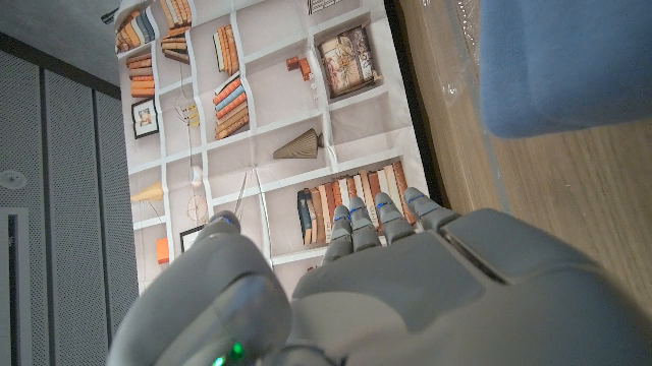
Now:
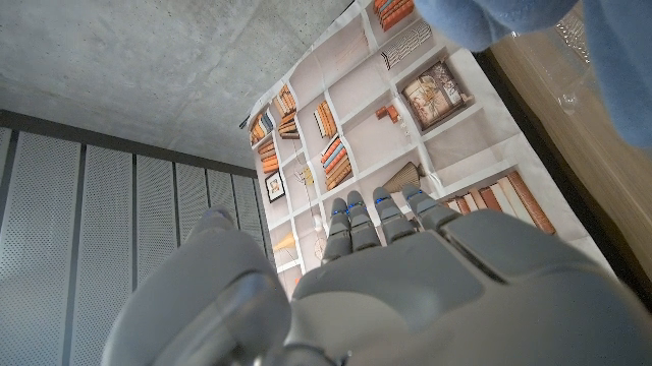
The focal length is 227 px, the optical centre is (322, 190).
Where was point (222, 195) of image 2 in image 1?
[68, 115]
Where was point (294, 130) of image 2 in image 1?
[184, 51]
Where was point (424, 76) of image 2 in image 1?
[343, 37]
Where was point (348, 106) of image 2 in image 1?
[258, 42]
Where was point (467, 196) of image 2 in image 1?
[356, 177]
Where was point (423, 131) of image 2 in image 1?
[331, 99]
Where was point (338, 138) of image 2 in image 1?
[239, 79]
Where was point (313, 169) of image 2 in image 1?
[201, 108]
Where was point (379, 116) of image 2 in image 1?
[289, 66]
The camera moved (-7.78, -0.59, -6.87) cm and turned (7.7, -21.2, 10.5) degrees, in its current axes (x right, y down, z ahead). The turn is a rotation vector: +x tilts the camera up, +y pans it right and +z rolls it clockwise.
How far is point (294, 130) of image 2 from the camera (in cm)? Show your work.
Same point in image 1: (184, 51)
Lens distortion: small, but non-square pixels can throw off triangulation
Depth by eye ≈ 90.8 cm
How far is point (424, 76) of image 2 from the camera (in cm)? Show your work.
Same point in image 1: (343, 37)
Lens distortion: small, but non-square pixels can throw off triangulation
Depth by eye ≈ 61.0 cm
